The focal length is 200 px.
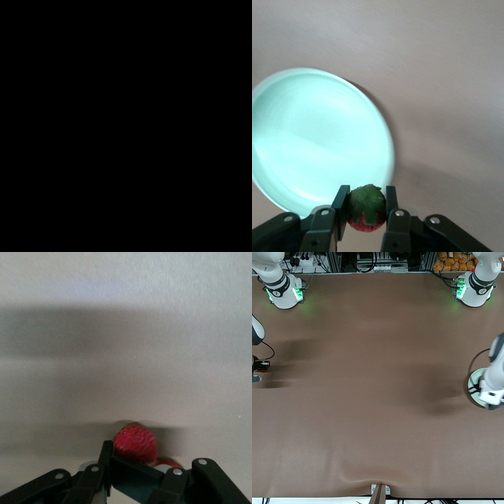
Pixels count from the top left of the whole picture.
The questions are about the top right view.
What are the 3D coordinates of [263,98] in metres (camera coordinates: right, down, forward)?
(-0.143, -0.034, 0.254)

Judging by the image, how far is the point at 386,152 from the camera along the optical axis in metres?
0.241

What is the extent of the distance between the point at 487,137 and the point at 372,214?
0.174 m

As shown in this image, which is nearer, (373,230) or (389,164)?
(373,230)

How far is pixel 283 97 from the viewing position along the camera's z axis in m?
0.261

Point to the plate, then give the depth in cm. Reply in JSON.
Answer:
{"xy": [289, 131], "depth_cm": 27.6}

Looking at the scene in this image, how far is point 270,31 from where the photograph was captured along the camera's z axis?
0.829 feet

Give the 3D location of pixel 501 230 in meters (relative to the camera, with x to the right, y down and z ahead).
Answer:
(0.161, 0.137, 0.260)

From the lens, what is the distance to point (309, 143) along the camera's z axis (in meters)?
0.274

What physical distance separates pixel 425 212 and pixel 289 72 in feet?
0.805

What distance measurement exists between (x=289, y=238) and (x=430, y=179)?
0.633 ft

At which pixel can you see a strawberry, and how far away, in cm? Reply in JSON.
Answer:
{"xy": [366, 210], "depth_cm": 13.5}

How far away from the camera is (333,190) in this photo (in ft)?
0.921

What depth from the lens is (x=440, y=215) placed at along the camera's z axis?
111 mm

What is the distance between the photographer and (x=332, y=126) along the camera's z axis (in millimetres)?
263

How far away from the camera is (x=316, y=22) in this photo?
9.48 inches

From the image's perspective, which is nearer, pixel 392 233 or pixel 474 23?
pixel 392 233

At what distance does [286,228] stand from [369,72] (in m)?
0.186
